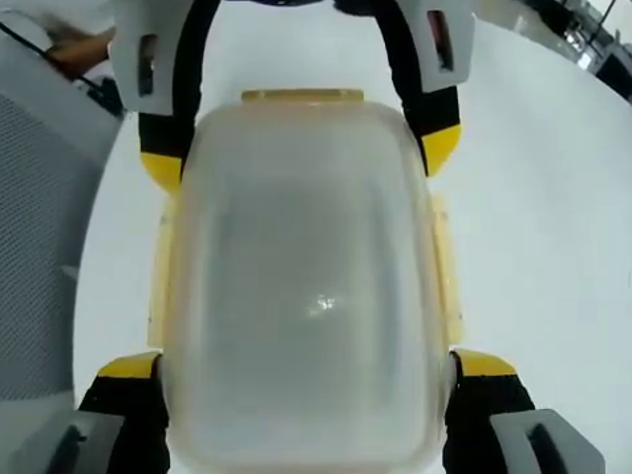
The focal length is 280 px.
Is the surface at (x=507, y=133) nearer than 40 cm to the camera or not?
yep

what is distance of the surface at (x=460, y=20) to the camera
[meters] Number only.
0.063

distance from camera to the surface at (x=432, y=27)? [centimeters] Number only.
7.1

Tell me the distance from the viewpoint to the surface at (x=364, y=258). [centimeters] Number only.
10.9

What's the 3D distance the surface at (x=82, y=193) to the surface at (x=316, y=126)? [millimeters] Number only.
226

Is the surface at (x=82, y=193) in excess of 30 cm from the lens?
nope

